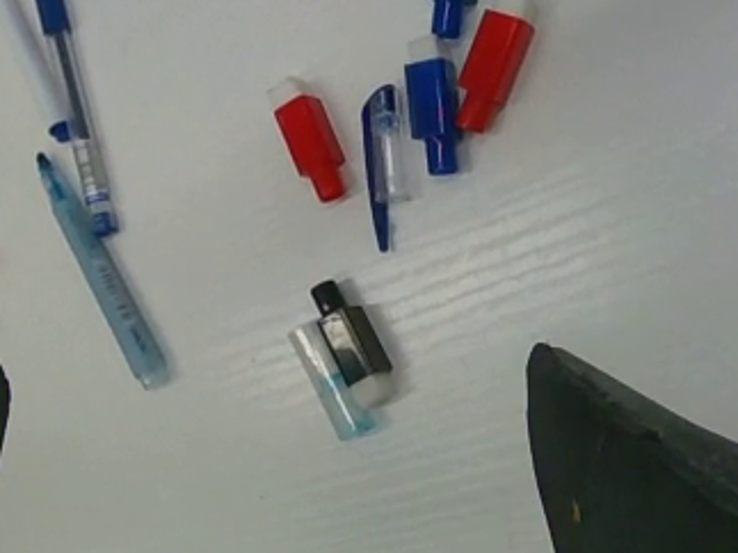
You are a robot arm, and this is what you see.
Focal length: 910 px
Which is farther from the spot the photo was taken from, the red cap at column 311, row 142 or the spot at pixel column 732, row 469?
The red cap at column 311, row 142.

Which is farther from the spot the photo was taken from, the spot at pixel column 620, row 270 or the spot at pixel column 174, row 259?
The spot at pixel column 174, row 259.

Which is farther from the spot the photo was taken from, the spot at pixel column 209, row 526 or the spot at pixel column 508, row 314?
The spot at pixel column 209, row 526.

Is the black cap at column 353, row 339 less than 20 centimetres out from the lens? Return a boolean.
False

